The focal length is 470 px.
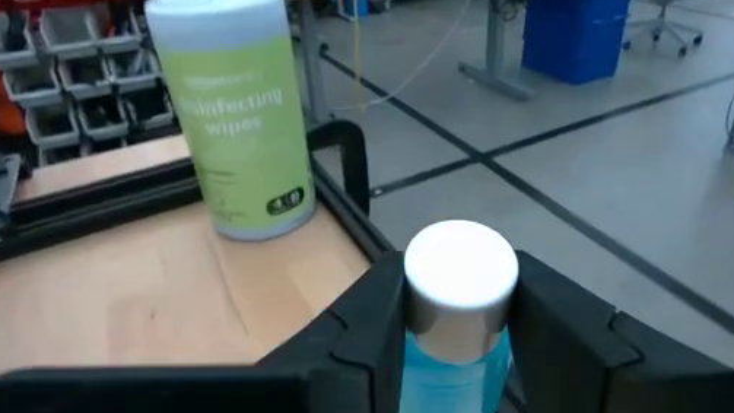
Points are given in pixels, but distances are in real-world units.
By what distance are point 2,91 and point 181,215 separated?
198.2 cm

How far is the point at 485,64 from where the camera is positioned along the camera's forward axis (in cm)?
303.0

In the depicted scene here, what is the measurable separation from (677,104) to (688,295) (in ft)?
5.323

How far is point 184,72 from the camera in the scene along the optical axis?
0.369 m

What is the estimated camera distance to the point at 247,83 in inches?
14.69

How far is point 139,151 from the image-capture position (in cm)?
62.8

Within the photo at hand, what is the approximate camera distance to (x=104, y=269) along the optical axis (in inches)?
17.48

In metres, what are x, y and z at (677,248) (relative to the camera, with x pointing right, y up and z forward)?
(1.113, -0.153, 1.602)

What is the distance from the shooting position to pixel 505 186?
6.571ft

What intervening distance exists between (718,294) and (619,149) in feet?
3.147

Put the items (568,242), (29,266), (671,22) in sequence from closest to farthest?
(29,266)
(568,242)
(671,22)

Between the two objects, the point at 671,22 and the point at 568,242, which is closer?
the point at 568,242

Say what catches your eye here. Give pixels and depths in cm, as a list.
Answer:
- tube (453, 340): 9.3 cm

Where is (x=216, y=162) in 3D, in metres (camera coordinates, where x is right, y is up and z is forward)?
(-0.126, 0.037, 0.411)

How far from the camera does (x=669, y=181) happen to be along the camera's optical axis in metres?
1.941

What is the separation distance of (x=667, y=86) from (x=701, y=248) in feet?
5.306

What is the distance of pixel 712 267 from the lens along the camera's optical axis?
59.42 inches

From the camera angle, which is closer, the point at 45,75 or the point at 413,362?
the point at 413,362
